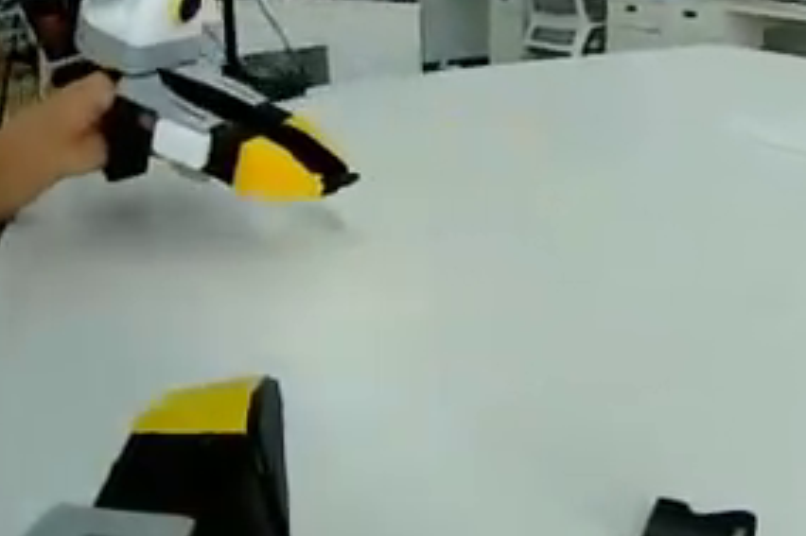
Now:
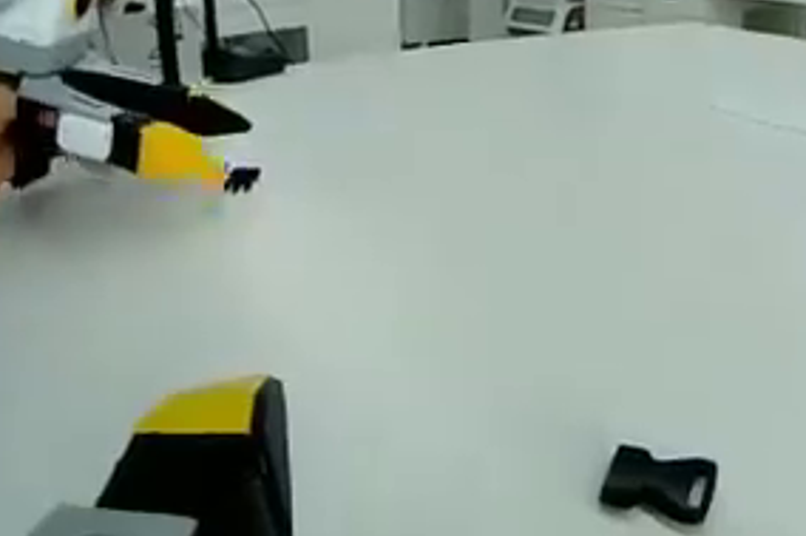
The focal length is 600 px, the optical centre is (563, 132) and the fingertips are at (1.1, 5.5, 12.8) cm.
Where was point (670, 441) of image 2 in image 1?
[705, 494]
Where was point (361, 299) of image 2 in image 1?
[385, 333]
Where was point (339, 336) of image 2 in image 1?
[358, 367]
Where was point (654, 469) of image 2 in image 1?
[693, 522]
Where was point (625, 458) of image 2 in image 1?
[663, 510]
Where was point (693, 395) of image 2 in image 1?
[719, 441]
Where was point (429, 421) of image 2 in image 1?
[457, 466]
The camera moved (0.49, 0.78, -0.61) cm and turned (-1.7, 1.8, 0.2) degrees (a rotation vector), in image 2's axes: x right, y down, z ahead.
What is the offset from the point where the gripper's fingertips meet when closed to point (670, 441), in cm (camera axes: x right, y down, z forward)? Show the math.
In image 1: (705, 494)
Lens distortion: too large to triangulate
Estimated depth ≈ 16.5 cm
Right of the camera ≈ 3.3 cm
Down from the camera ≈ 9.5 cm
Offset = (right, down, depth) - fingertips = (3.3, 9.5, 16.5) - (1.1, 5.5, 12.8) = (2.2, 4.0, 3.7) cm
Would closing now pinch that exact spot? no
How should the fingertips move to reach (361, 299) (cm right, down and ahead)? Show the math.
In image 1: (385, 333)
Lens distortion: too large to triangulate
Estimated depth ≈ 23.3 cm
Right of the camera ≈ -8.4 cm
Down from the camera ≈ 7.0 cm
Offset = (right, down, depth) - fingertips = (-8.4, 7.0, 23.3) - (1.1, 5.5, 12.8) = (-9.5, 1.5, 10.5) cm
Would closing now pinch that exact spot? no
